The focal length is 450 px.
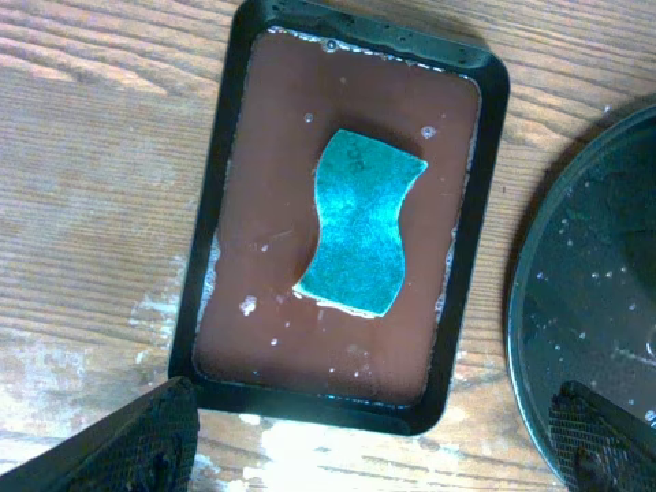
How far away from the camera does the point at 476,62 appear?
0.992ft

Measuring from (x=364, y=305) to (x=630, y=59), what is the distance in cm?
29.0

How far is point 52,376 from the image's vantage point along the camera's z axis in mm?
331

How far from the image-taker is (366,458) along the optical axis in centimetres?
34.2

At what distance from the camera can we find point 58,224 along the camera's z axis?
32.6cm

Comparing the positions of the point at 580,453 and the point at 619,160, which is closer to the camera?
the point at 580,453

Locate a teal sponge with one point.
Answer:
(361, 223)

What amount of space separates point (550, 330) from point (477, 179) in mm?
133

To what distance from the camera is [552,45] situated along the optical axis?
32.7 centimetres

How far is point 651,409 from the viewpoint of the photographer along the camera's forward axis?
34.0cm

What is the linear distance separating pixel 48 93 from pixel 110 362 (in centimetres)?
19.0

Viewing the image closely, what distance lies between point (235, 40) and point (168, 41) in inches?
2.26

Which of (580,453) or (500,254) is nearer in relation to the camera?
(580,453)

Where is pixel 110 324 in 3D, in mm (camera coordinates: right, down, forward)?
(-153, 56, 330)

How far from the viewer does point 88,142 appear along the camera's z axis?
323 millimetres

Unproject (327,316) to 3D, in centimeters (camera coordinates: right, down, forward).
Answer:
(0.0, 5.2, 33.0)

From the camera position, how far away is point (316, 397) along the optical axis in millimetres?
332
